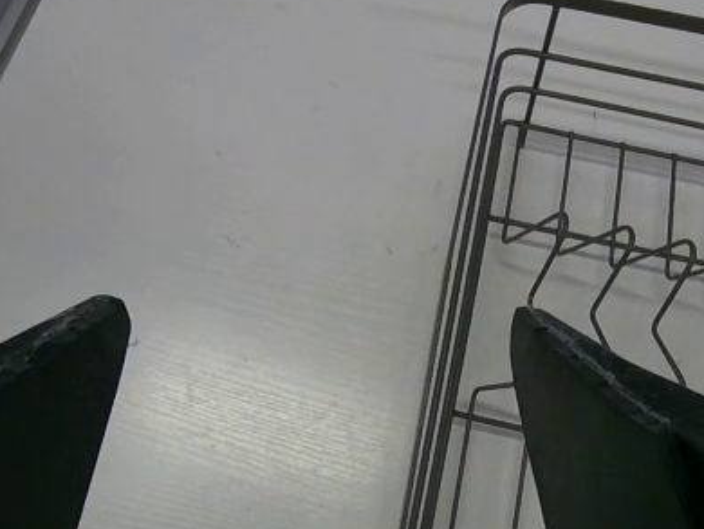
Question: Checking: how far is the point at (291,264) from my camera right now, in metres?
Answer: 0.397m

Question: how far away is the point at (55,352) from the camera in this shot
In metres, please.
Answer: 0.115m

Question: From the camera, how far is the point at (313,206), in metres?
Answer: 0.409m

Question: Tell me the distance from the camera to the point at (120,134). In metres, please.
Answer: 0.423m

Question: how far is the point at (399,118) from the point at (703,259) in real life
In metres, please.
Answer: 0.193m

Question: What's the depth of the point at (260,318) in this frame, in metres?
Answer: 0.387m

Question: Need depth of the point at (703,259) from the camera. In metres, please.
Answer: 0.403m

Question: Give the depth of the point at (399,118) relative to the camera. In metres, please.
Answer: 0.430m

